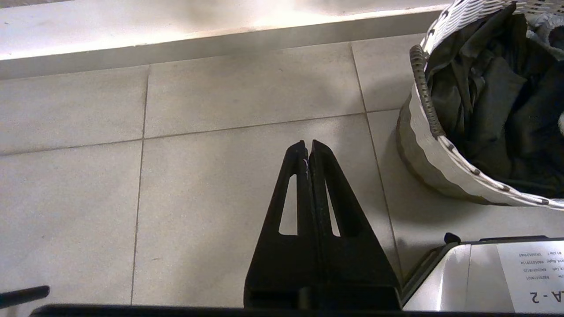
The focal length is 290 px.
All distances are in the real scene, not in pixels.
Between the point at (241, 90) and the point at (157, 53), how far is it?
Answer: I get 25.7 centimeters.
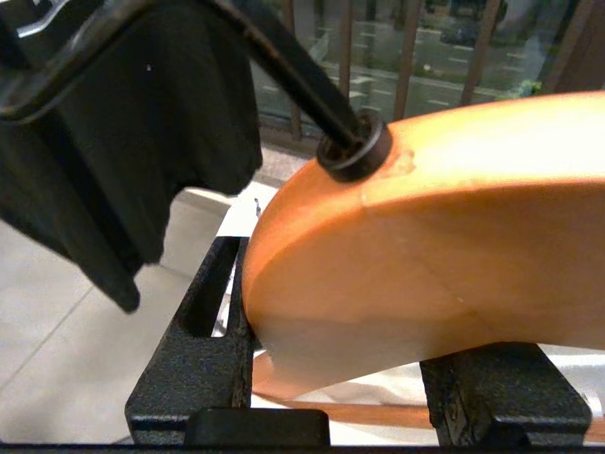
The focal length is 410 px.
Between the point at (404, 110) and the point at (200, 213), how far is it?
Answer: I get 77.0 centimeters.
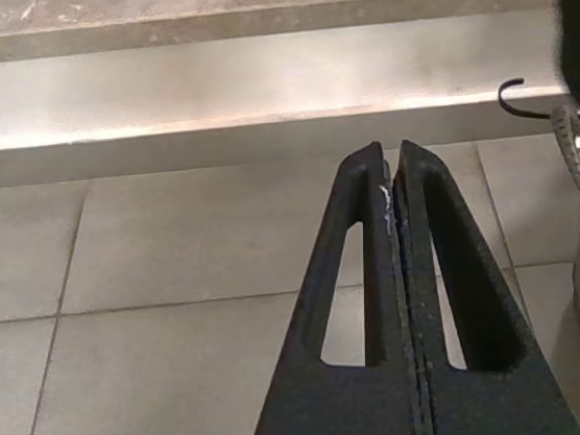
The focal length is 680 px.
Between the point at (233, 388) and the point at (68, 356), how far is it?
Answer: I get 21.3 centimeters.
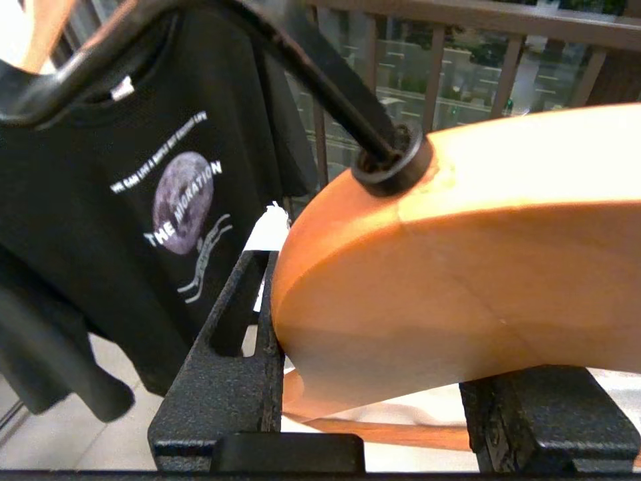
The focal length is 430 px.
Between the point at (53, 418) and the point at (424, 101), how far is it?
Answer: I get 147.3 centimeters.
